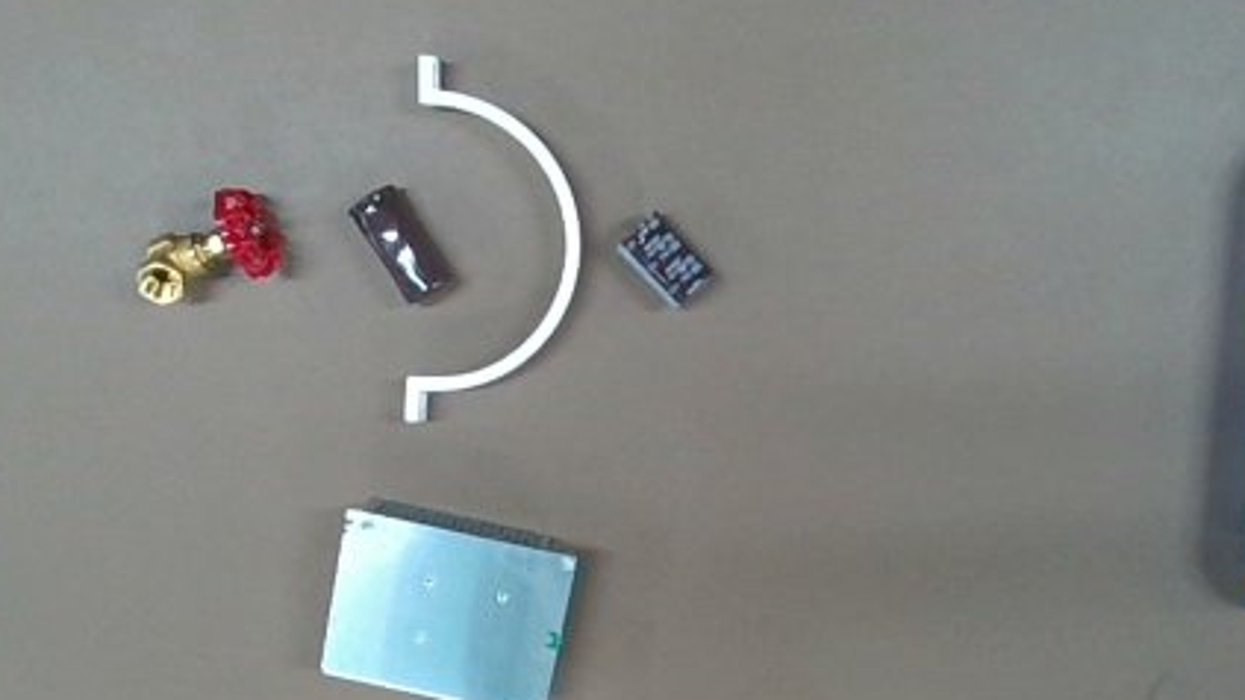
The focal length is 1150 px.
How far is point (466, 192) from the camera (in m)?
0.635
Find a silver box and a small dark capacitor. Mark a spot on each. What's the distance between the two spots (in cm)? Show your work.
Silver box: at (445, 601), depth ~ 63.6 cm
Small dark capacitor: at (387, 219), depth ~ 61.6 cm
Offset in the image plane ~ 21.1 cm
Depth offset = 63.6 - 61.6 = 2.0 cm
Distance = sqrt(offset in the image plane**2 + depth offset**2) = sqrt(21.1**2 + 2.0**2) = 21.2 cm
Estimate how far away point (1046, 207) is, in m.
0.618
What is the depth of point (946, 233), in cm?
62.3
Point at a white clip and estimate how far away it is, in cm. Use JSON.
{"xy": [431, 92], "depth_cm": 60.9}
